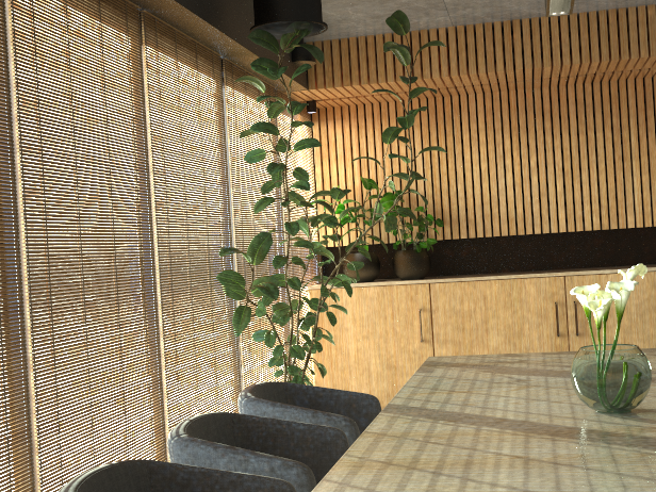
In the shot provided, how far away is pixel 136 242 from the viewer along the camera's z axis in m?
5.48

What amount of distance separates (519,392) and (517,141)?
18.1 ft

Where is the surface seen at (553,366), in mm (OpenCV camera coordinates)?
(1160, 622, 4848)

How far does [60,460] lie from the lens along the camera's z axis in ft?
14.0

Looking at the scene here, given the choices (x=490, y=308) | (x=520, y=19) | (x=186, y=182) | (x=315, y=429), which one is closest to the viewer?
(x=315, y=429)

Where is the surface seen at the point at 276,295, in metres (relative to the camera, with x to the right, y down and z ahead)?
(-0.34, 0.33, 6.30)

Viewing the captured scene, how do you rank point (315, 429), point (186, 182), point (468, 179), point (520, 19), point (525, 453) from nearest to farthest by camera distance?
point (525, 453)
point (315, 429)
point (186, 182)
point (520, 19)
point (468, 179)

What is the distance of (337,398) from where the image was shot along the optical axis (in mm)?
4951

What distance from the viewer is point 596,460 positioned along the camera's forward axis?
2771 mm

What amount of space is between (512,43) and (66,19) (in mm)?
5163

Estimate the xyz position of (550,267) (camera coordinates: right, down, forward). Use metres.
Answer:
(2.22, 0.22, 9.41)

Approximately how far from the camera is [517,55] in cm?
815

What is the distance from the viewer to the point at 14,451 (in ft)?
12.8

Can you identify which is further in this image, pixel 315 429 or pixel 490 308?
pixel 490 308

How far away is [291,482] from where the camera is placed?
11.3ft

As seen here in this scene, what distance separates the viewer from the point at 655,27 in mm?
7915

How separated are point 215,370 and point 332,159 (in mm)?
3777

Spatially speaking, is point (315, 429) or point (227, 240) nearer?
point (315, 429)

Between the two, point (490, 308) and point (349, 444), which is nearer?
point (349, 444)

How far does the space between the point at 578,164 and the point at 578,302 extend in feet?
4.73

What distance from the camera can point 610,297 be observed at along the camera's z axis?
356cm

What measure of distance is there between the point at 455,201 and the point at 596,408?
6.03m

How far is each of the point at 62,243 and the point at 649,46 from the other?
560 cm
